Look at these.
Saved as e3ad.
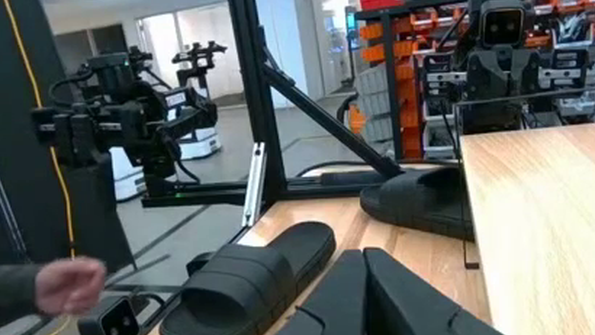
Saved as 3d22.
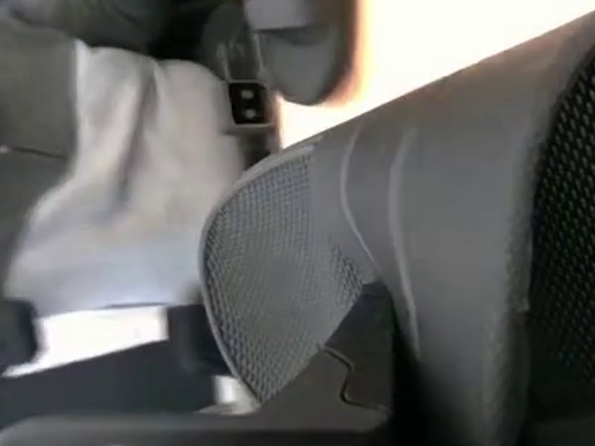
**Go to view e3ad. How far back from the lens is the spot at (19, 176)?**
About 7.8 feet

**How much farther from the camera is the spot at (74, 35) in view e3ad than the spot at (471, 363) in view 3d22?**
16.2 feet

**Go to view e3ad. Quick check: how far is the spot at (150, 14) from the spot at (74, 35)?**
About 2.7 feet

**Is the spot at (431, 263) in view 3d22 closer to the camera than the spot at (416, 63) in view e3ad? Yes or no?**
Yes

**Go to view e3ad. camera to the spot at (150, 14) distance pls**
About 16.1 feet

